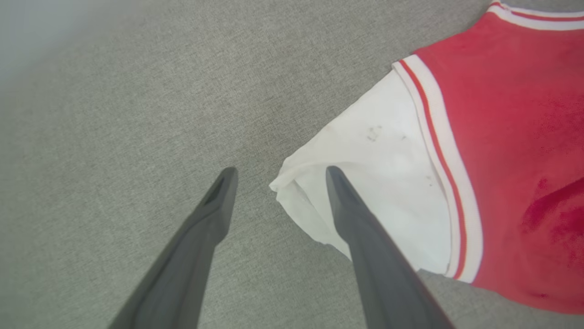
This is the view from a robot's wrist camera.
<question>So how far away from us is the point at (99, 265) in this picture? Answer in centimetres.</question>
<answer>16.5cm.</answer>
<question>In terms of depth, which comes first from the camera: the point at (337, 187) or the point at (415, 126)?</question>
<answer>The point at (337, 187).</answer>
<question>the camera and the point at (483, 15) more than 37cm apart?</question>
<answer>No.</answer>
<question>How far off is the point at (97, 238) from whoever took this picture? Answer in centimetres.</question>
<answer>16.7cm.</answer>
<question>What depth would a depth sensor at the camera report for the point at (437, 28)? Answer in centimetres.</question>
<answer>16.6cm.</answer>
